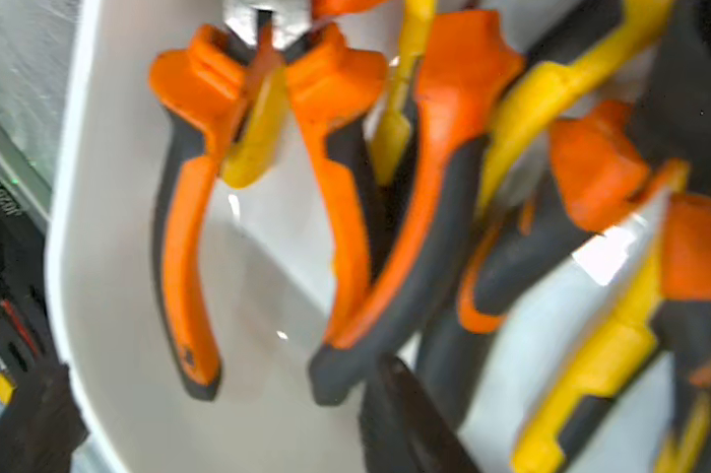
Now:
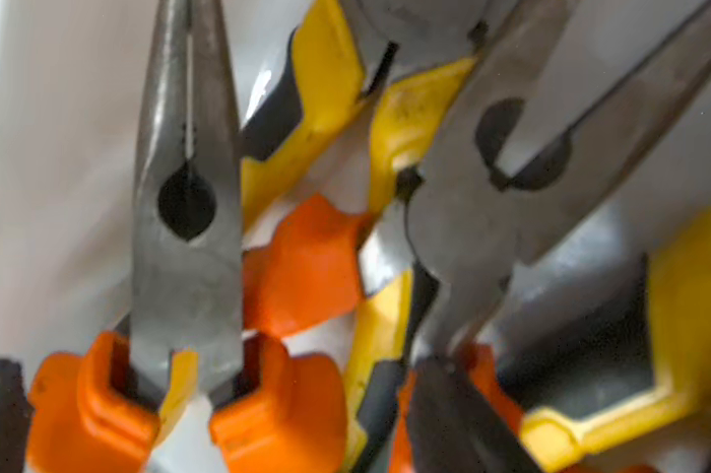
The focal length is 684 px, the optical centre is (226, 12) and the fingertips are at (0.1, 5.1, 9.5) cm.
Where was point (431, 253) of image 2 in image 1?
out of view
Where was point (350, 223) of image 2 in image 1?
out of view
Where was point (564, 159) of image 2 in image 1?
out of view
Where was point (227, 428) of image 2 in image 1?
[297, 76]
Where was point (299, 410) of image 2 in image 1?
[350, 64]
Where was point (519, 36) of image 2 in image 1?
out of view
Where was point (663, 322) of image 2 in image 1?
out of view
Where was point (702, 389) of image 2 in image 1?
[655, 11]
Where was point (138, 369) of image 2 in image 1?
[232, 31]
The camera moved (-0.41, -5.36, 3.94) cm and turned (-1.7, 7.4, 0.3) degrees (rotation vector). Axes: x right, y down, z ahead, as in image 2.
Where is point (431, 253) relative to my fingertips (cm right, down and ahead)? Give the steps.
Match in image 1: out of view, so can't triangulate
Depth ≈ 9.9 cm
Right of the camera ≈ 3.0 cm
Down from the camera ≈ 3.3 cm
From the fingertips = (right, down, depth) - fingertips = (3.0, 3.3, 9.9) - (0.1, 5.1, 9.5) = (2.9, -1.8, 0.4) cm
Between the fingers? maybe
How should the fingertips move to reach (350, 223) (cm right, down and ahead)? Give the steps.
Match in image 1: out of view, so can't triangulate
Depth ≈ 11.0 cm
Right of the camera ≈ 2.0 cm
Down from the camera ≈ 3.2 cm
From the fingertips = (right, down, depth) - fingertips = (2.0, 3.2, 11.0) - (0.1, 5.1, 9.5) = (1.9, -1.9, 1.5) cm
Between the fingers? no
